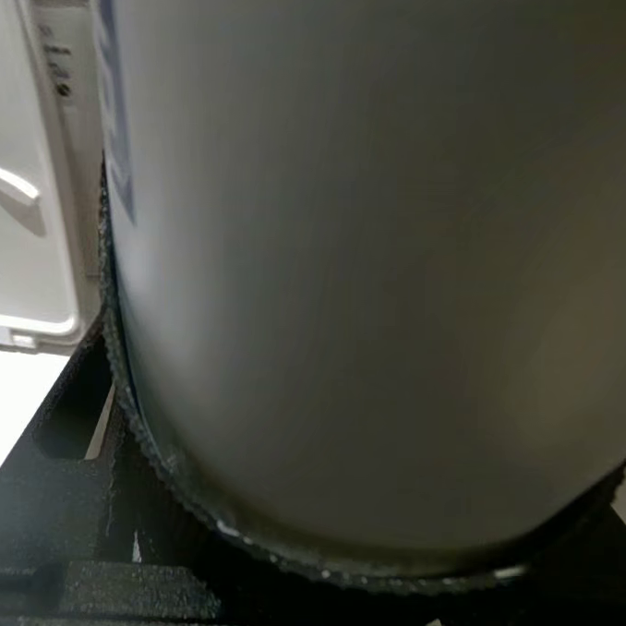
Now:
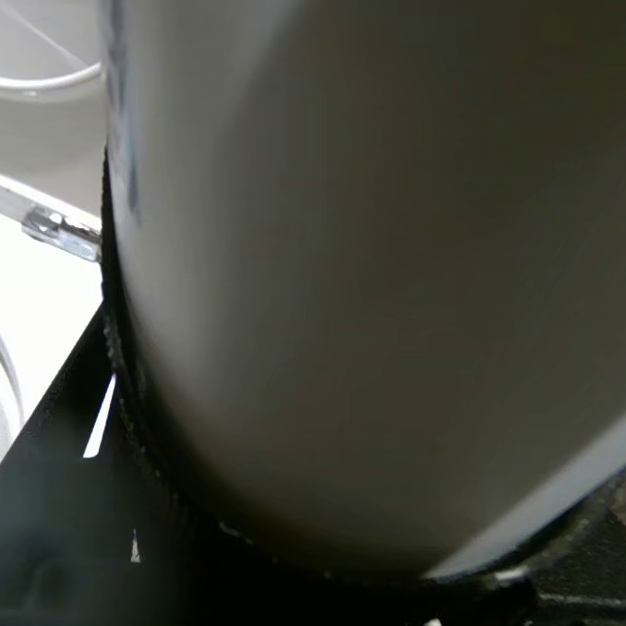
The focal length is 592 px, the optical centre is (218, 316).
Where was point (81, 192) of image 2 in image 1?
out of view
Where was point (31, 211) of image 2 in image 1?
out of view
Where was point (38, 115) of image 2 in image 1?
out of view
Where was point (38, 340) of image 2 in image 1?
out of view
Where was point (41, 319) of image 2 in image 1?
out of view
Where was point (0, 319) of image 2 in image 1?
out of view
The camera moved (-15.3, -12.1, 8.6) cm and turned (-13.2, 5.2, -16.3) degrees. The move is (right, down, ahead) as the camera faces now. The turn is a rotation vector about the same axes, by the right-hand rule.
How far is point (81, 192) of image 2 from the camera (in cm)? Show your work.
In image 1: out of view, so can't triangulate
Estimated depth ≈ 39.0 cm
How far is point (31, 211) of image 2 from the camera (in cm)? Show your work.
In image 1: out of view, so can't triangulate
Estimated depth ≈ 41.8 cm
